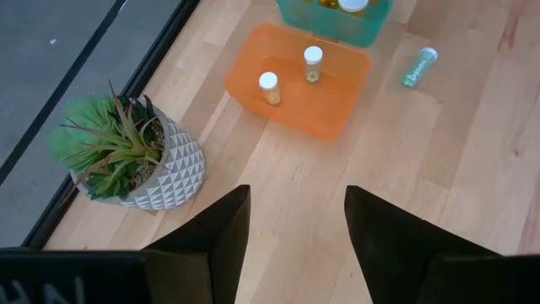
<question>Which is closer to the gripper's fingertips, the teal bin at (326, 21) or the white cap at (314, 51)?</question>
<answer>white cap</answer>
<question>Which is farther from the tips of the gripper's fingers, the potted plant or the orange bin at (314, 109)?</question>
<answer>orange bin</answer>
